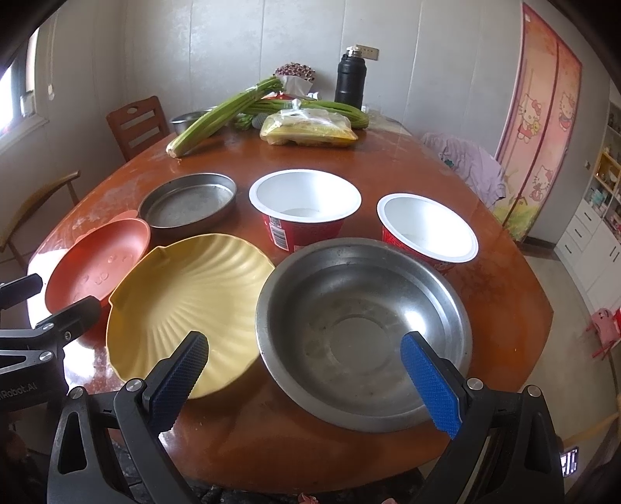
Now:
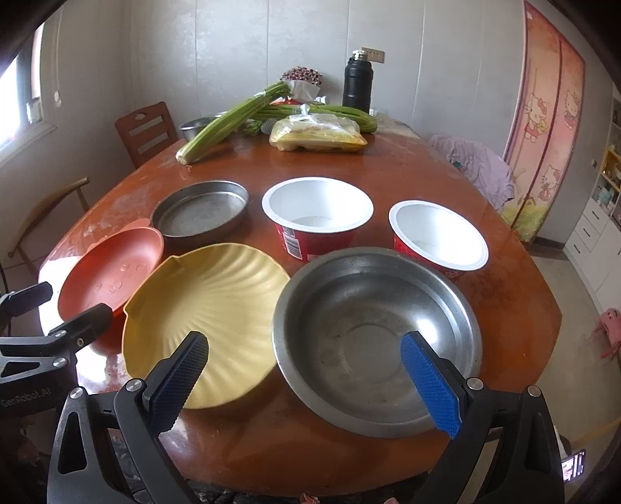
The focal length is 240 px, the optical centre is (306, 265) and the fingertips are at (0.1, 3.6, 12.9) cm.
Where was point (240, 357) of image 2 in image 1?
[224, 348]
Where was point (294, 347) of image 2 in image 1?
[278, 338]
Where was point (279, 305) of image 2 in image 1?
[262, 295]
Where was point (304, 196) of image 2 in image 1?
[291, 187]
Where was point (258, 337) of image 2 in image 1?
[242, 328]
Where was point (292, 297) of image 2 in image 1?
[276, 288]
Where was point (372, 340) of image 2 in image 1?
[359, 332]
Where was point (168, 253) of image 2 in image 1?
[154, 244]
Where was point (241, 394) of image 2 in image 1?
[224, 385]
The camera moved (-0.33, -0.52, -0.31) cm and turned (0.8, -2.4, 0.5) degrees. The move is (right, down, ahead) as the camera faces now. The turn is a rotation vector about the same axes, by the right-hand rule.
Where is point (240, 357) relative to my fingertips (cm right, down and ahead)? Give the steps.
Same point in image 1: (224, 348)
Lens distortion: small
Without the rotation = (224, 348) rotated by (-0.8, 2.4, -0.5) degrees = (235, 351)
Parallax in y = 351 - 357 = -6 px, too small to triangulate
Depth ≈ 16.1 cm
Right of the camera ≈ -4.8 cm
Down from the camera ≈ 6.7 cm
Offset = (right, down, depth) - fingertips = (-4.8, 6.7, 16.1) - (0.1, 3.6, 12.9) = (-4.9, 3.1, 3.2) cm
Is that point where the fingertips would close? no
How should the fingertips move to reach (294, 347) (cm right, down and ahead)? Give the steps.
Same point in image 1: (278, 338)
Lens distortion: small
Without the rotation = (278, 338) rotated by (-0.8, 2.4, -0.5) degrees = (289, 342)
Parallax in x = 289 - 294 = -5 px, too small to triangulate
Depth ≈ 14.1 cm
Right of the camera ≈ -0.7 cm
Down from the camera ≈ 5.1 cm
Offset = (right, down, depth) - fingertips = (-0.7, 5.1, 14.1) - (0.1, 3.6, 12.9) = (-0.8, 1.5, 1.2) cm
Is that point where the fingertips would close? maybe
